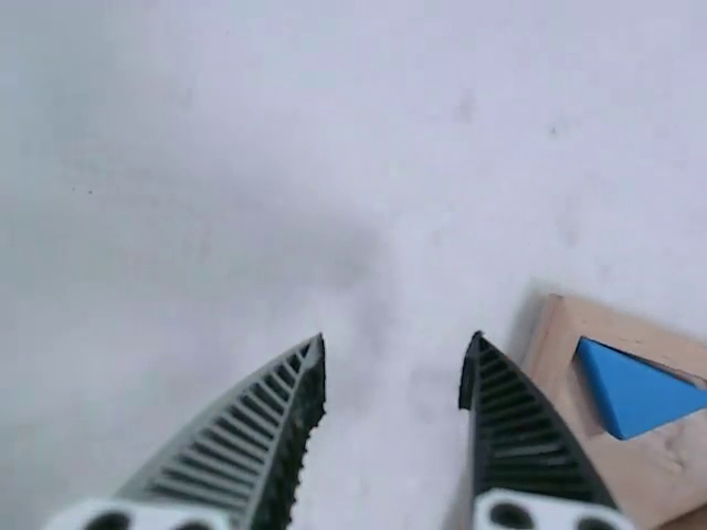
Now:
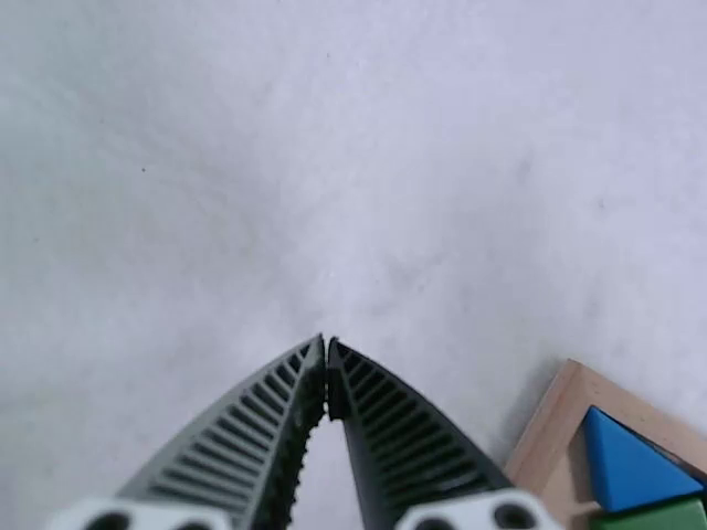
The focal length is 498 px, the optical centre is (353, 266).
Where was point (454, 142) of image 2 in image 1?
[393, 96]
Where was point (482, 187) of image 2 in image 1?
[430, 136]
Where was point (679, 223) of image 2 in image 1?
[648, 131]
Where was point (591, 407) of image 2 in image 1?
[581, 339]
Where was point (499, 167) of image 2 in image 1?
[445, 112]
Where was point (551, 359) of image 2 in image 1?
[534, 296]
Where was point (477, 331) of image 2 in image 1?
[452, 283]
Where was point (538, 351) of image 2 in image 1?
[519, 291]
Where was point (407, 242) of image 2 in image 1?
[364, 207]
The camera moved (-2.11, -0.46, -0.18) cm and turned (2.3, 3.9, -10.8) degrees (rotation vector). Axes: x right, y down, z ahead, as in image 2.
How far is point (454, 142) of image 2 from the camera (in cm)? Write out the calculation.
In image 1: (393, 96)
Lens distortion: small
With the camera's turn undone = (393, 96) rotated by (-2.3, -3.9, 10.8) degrees = (388, 126)
Disparity in x = 388 − 454 = -66 px
Pixels from centre = 388 − 353 = 35 px
Depth = (focal length × move right − pixels from centre × move ahead) / disparity = (498 × (-2.11) − 35 × (-0.18)) / (-66) = (-1050.78 − (-6.3)) / (-66) = -1044.48 / (-66) = 15.8 cm
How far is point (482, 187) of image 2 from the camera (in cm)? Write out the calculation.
In image 1: (430, 136)
Lens distortion: small
With the camera's turn undone = (430, 136) rotated by (-2.3, -3.9, 10.8) degrees = (416, 171)
Disparity in x = 416 − 482 = -66 px
Pixels from centre = 416 − 353 = 63 px
Depth = (focal length × move right − pixels from centre × move ahead) / disparity = (498 × (-2.11) − 63 × (-0.18)) / (-66) = (-1050.78 − (-11.34)) / (-66) = -1039.44 / (-66) = 15.7 cm
